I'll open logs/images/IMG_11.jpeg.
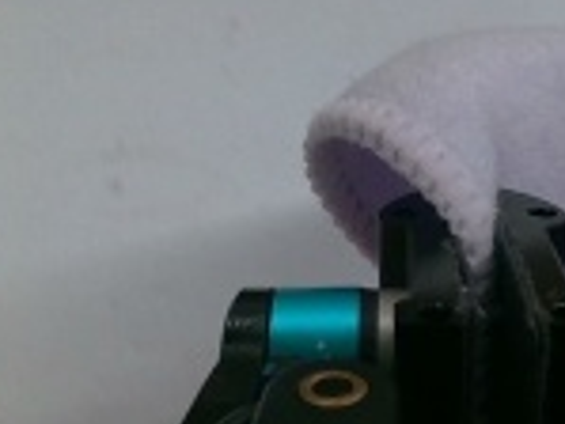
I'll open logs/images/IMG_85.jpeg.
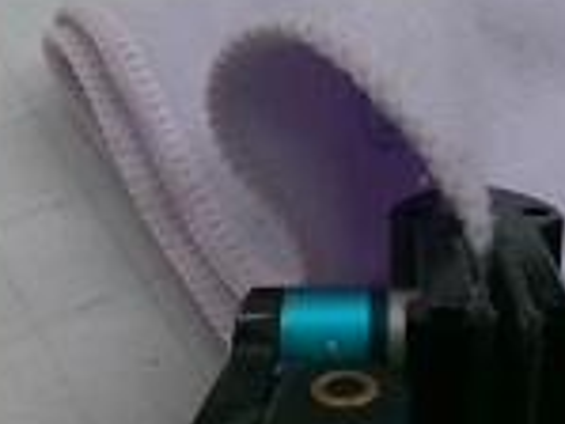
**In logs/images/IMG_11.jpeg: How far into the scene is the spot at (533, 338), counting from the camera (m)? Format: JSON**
{"estimate_m": 0.077}

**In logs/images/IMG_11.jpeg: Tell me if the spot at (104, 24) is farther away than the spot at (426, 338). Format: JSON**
{"estimate": true}

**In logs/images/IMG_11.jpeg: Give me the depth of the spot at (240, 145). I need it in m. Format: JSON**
{"estimate_m": 0.201}

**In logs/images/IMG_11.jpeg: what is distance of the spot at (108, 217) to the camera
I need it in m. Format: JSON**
{"estimate_m": 0.183}

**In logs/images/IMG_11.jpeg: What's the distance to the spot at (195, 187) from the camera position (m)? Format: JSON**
{"estimate_m": 0.192}

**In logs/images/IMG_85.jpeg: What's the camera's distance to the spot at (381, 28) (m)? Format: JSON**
{"estimate_m": 0.106}

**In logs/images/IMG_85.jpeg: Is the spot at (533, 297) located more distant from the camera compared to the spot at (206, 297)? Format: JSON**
{"estimate": false}

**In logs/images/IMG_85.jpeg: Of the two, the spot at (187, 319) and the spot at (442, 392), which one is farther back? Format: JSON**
{"estimate": "spot at (187, 319)"}

